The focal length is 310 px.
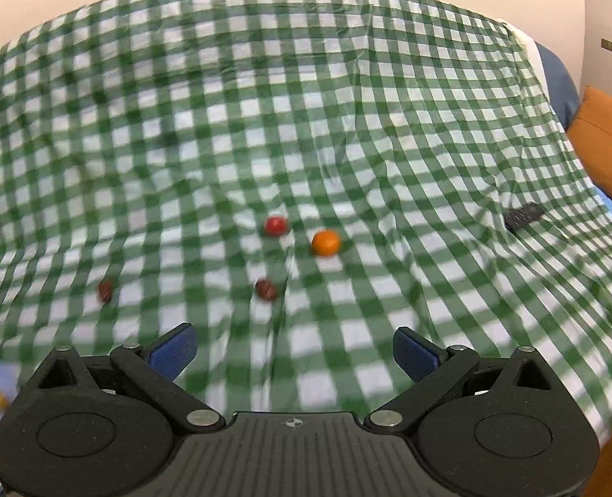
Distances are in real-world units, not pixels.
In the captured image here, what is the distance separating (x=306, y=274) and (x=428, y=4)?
72.4 cm

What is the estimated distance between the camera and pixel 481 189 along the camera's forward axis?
1.714 feet

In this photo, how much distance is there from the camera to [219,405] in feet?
0.79

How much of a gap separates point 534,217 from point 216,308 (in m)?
0.60

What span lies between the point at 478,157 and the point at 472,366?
24.52 inches

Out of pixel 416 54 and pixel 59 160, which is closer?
pixel 59 160

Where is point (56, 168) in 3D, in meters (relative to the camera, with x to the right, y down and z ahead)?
(-0.461, -0.153, 0.425)

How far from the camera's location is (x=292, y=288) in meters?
0.37

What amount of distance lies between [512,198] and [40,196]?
3.016ft

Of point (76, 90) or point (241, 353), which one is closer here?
point (241, 353)

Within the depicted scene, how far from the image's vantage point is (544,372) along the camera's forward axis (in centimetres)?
6.5

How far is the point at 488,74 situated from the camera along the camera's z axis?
1.954ft

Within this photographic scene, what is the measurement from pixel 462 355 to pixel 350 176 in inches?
19.44

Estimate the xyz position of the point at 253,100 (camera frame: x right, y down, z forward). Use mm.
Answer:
(-96, -274, 522)

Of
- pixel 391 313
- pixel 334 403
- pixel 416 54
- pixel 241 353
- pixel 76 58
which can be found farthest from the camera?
pixel 416 54

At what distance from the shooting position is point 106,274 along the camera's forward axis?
380 millimetres

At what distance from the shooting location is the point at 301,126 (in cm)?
54.8

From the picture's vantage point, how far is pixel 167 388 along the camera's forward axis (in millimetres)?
65

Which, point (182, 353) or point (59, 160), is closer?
point (182, 353)

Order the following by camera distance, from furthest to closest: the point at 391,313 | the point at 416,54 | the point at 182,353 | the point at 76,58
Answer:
the point at 416,54 → the point at 76,58 → the point at 391,313 → the point at 182,353

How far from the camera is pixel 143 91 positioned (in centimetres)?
45.6

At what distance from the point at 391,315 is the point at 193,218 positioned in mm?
333

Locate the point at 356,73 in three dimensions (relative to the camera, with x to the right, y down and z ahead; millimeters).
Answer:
(101, -348, 542)
